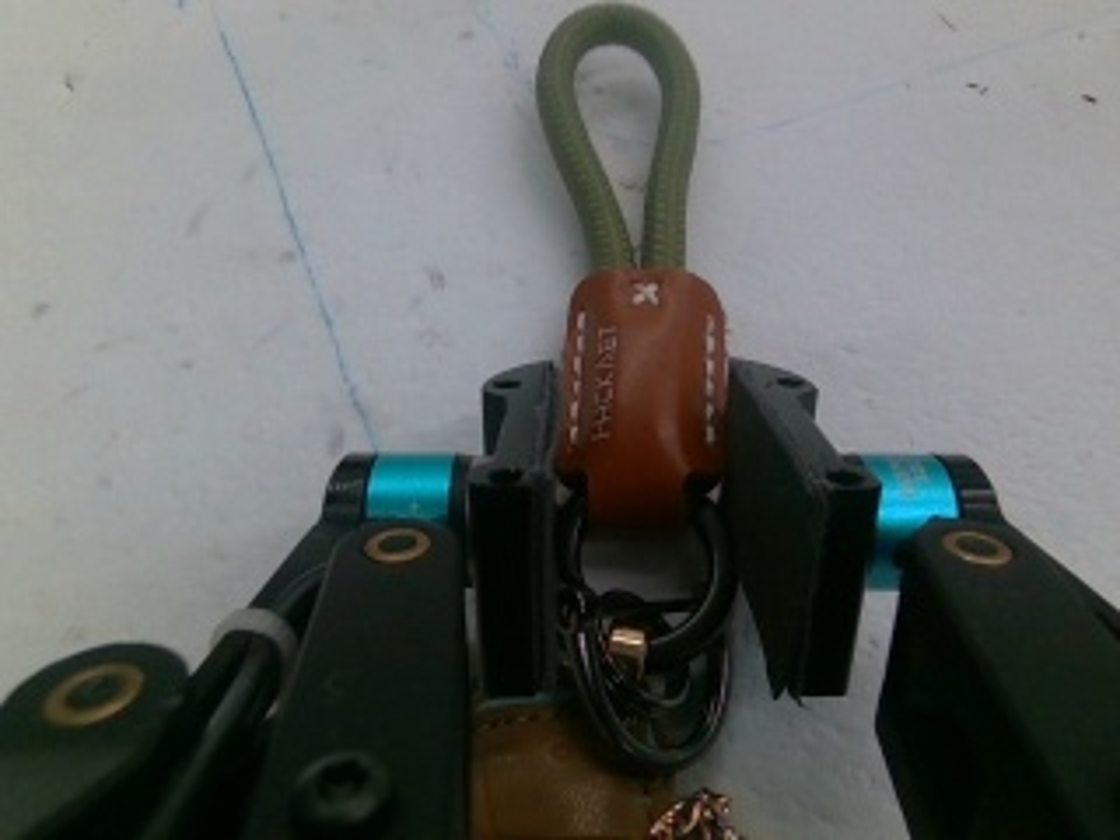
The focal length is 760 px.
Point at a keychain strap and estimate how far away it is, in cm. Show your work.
Pixel: (638, 397)
Endpoints: (564, 393), (725, 386)
Apparent size = √((725 − 564)² + (393 − 386)²) = 161 px
Physical size ≈ 2.1 cm
Depth = focal length × physical size / apparent size = 760 × 2.1 / 161 = 9.9 cm
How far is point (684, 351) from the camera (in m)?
0.097
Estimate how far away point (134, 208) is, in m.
0.139
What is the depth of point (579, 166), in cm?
13.4
